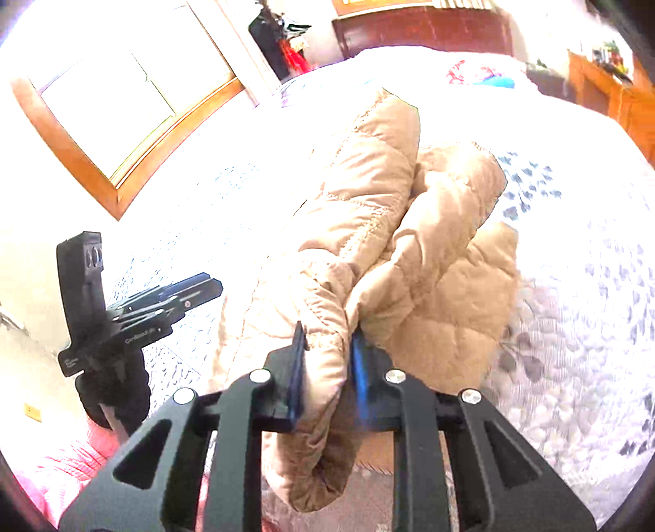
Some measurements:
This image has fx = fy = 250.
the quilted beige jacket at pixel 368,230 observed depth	126 millimetres.
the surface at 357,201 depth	135 millimetres.
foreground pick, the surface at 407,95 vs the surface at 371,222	The surface at 371,222.
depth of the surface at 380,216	130 millimetres.
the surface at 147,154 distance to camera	1180 millimetres.
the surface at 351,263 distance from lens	120 millimetres.
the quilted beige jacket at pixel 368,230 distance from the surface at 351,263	21 millimetres.
